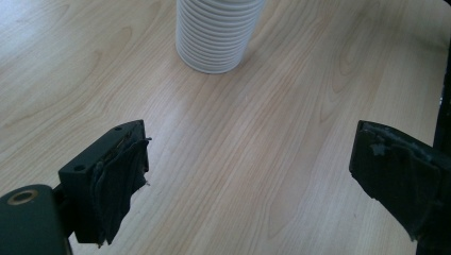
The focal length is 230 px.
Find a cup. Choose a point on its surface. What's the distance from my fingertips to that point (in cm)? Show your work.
Where the fingertips would meet: at (246, 131), depth ≈ 11.2 cm
Cup: at (216, 22), depth ≈ 17.8 cm
Forward = object depth - fingertip depth = 17.8 - 11.2 = 6.6 cm
Right of the fingertips ≈ -1.7 cm
Down from the fingertips ≈ -8.3 cm
Total distance = √(forward² + right² + down²) = √(6.6² + (-1.7)² + (-8.3)²) = 10.7 cm
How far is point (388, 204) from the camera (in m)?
0.075
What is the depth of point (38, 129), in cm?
18.5
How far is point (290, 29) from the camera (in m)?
0.287
